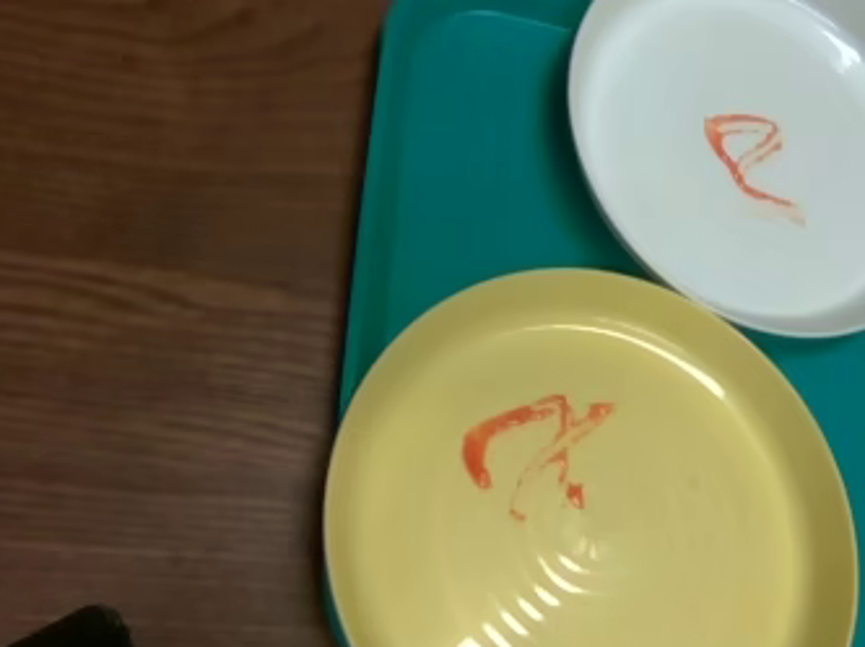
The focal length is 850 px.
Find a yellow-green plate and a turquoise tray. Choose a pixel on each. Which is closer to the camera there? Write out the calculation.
Yellow-green plate: at (593, 533), depth ≈ 29.3 cm
Turquoise tray: at (476, 211), depth ≈ 33.6 cm
Compare the depths: 29.3 < 33.6
Closer to the camera: yellow-green plate
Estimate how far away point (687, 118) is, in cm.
36.5
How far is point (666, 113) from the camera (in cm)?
36.3
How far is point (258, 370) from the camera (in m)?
0.294
